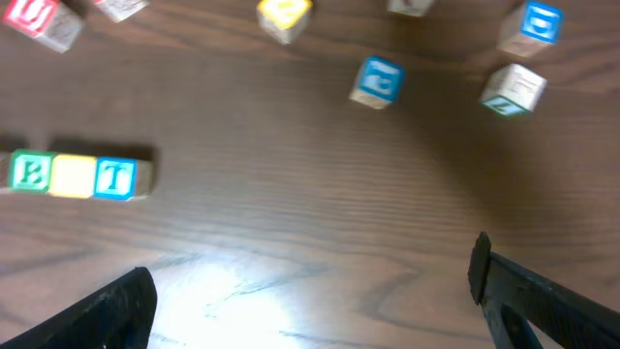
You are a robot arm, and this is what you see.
If the arm swaps the places of the green cube at pixel (31, 163) and the yellow cube at pixel (278, 24), which way does the yellow cube at pixel (278, 24) travel in the image, left or right?
Left.

If a cloth were dragged sideways across the view toward the right, which would be the final one it met, the blue-framed cube at pixel (117, 169) or the yellow cube at pixel (278, 24)?
The yellow cube.

Which border of the image, left or right, is farther from the yellow block at pixel (74, 168)?
Right.

Suppose the right side of the image were blacked out. Would the yellow block at pixel (74, 168) be hidden?
No.

